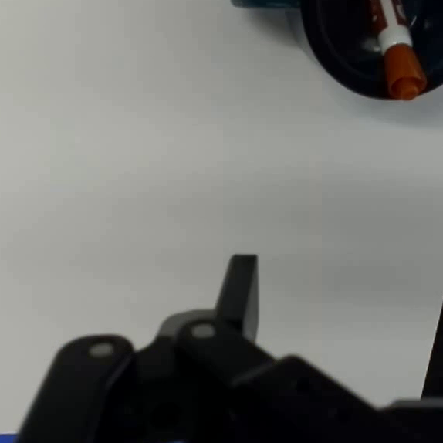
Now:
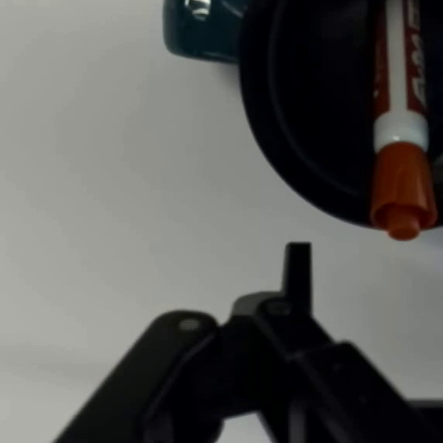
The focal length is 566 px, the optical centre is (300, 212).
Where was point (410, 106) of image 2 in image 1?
[398, 22]
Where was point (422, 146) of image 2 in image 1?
[410, 44]
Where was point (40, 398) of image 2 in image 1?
[142, 281]
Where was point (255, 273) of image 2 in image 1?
[288, 162]
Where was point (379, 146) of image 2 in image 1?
[384, 49]
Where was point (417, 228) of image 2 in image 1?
[416, 91]
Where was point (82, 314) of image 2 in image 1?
[167, 212]
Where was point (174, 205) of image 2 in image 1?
[226, 121]
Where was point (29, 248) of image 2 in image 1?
[124, 169]
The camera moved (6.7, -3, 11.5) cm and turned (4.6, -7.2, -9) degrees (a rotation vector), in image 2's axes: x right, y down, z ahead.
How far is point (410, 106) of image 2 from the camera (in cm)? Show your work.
Match in image 1: (398, 22)
Lens distortion: small
Without the rotation = (398, 22) rotated by (-4.6, 7.2, 9) degrees = (496, 89)
Parallax in x = 496 − 410 = 86 px
Pixels from centre = 496 − 300 = 196 px
Depth = (focal length × move right − pixels from centre × move ahead) ÷ parallax = (566 × 6.7 − 196 × 11.5) ÷ 86 = (3792.2 − 2254) ÷ 86 = 1538.2 ÷ 86 = 17.9 cm
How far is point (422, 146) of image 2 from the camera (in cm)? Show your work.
Match in image 1: (410, 44)
Lens distortion: small
Without the rotation = (410, 44) rotated by (-4.6, 7.2, 9) degrees = (505, 112)
Parallax in x = 505 − 422 = 83 px
Pixels from centre = 505 − 300 = 205 px
Depth = (focal length × move right − pixels from centre × move ahead) ÷ parallax = (566 × 6.7 − 205 × 11.5) ÷ 83 = (3792.2 − 2357.5) ÷ 83 = 1434.7 ÷ 83 = 17.3 cm
